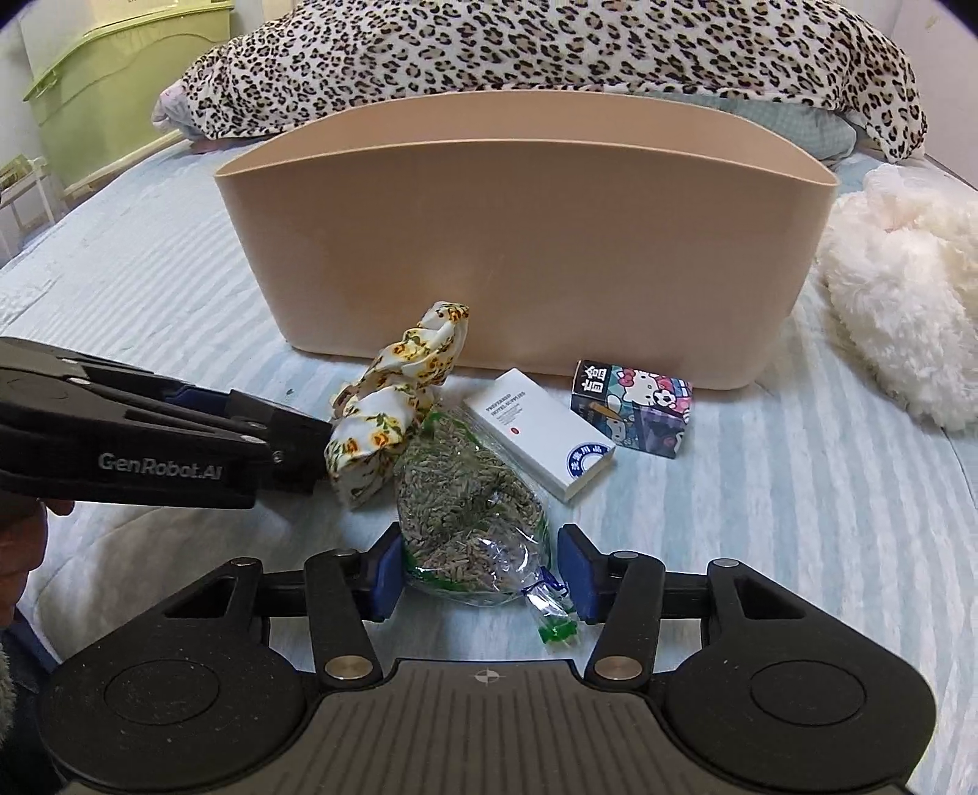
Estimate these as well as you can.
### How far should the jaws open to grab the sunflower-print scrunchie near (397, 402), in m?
0.029 meters

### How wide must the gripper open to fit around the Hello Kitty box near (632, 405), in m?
0.034 meters

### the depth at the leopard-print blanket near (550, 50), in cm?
48.6 centimeters

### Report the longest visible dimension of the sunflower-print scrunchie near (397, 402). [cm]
8.0 centimeters

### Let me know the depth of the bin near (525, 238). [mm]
153 millimeters

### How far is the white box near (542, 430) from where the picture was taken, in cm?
17.8 centimeters

